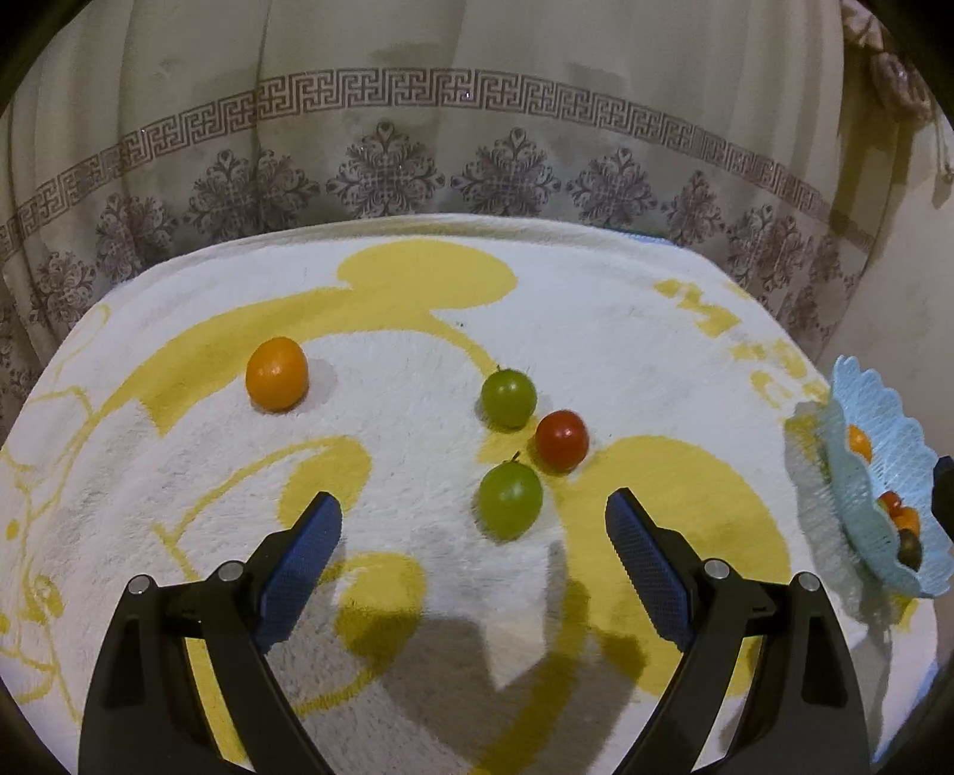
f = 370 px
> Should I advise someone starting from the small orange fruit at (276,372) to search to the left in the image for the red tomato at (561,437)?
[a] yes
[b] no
b
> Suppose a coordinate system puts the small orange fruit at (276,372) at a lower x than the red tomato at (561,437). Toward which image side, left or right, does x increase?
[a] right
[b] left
a
